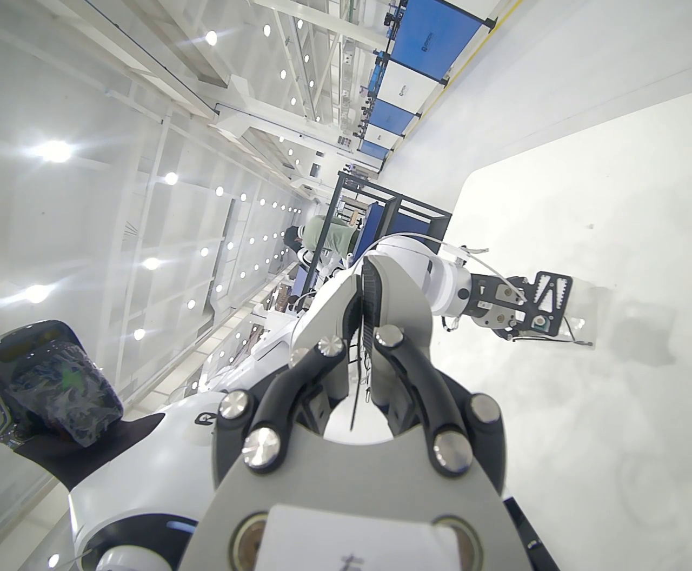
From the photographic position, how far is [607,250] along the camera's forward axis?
34.6cm

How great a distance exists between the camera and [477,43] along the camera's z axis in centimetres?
330.0

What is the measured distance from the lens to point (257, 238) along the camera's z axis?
20.566 ft

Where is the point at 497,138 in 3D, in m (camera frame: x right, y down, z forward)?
(1.189, -1.148, 2.183)

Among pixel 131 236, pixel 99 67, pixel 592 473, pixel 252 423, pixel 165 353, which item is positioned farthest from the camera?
pixel 165 353

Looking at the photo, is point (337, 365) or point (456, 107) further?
point (456, 107)

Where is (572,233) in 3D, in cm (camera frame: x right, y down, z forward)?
(34.2, -6.4, 41.0)

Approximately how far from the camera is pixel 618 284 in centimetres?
31.9

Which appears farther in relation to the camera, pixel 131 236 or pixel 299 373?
pixel 131 236

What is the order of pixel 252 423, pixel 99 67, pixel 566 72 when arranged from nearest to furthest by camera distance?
1. pixel 252 423
2. pixel 566 72
3. pixel 99 67

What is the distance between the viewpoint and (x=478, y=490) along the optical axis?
0.052 m

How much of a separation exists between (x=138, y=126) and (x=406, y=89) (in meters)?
4.160

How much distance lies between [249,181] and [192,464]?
637.8cm

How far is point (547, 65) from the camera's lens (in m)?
1.795

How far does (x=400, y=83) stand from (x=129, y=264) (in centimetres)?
519.2

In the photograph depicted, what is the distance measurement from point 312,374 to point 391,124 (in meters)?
6.254

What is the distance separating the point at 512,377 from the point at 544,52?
2.644 metres

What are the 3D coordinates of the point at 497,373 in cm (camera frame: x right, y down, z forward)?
(25.2, 17.9, 46.6)

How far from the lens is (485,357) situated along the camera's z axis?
1.660ft

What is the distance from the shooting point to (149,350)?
4315 mm

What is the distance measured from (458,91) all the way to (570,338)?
4366 millimetres

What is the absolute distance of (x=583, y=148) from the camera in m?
0.432

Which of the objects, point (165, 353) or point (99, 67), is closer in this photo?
point (99, 67)
